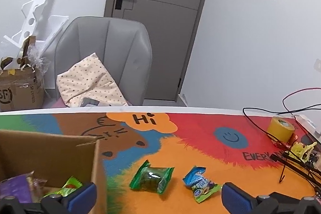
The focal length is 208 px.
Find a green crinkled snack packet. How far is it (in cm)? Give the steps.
Location: (151, 177)
Edge pixels: (135, 174), (168, 183)
Size in the image = √((168 − 135)² + (183 − 174)²) = 34 px
Actual size ≈ 5.4 cm
Depth = focal length × actual size / size in the image = 208 × 5.4 / 34 = 33.0 cm
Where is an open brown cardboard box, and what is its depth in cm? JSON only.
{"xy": [49, 154], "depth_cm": 24.1}
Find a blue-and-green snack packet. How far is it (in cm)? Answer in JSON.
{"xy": [200, 185], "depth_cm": 32.5}
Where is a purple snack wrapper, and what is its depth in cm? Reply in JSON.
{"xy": [14, 188], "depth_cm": 19.1}
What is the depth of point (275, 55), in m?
0.966
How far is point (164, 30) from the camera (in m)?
1.751
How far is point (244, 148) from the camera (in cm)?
47.8
